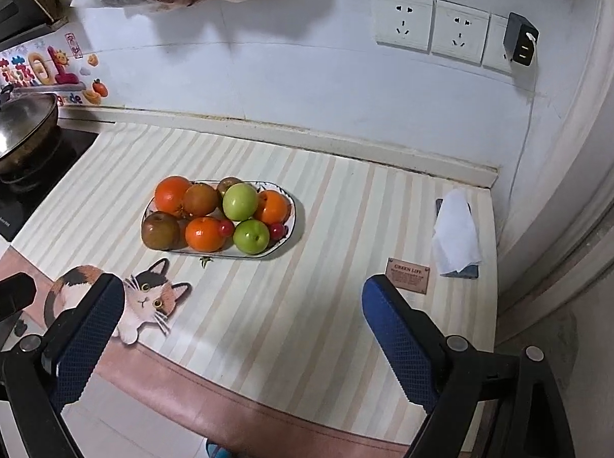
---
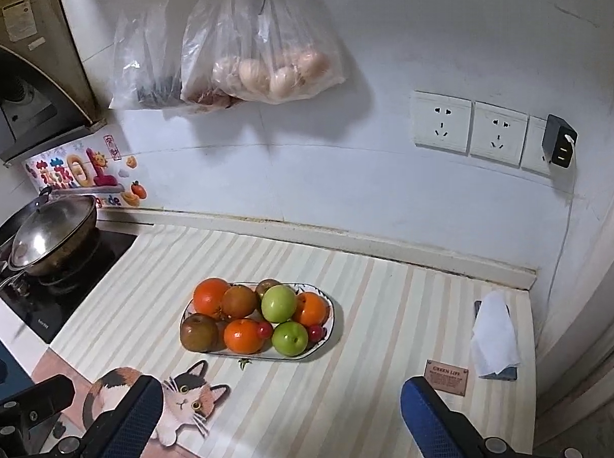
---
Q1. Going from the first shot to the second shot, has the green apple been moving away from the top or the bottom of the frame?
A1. the top

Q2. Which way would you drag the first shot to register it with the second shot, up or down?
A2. down

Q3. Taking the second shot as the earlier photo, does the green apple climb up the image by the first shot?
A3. yes

